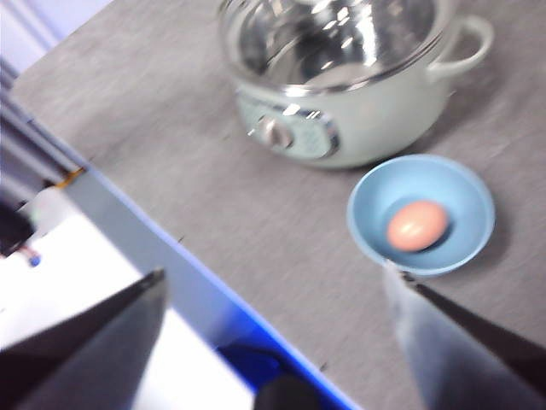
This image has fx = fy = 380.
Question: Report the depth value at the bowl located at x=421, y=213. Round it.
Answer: 36 cm.

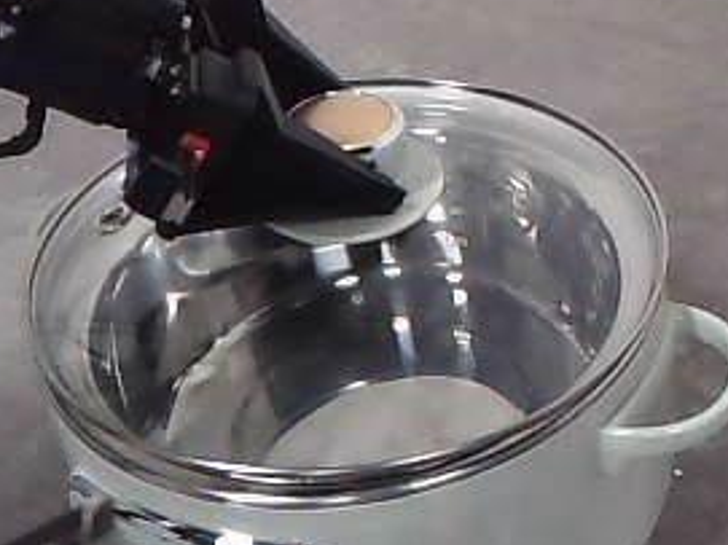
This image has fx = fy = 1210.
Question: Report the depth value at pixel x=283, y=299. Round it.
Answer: 55 cm.

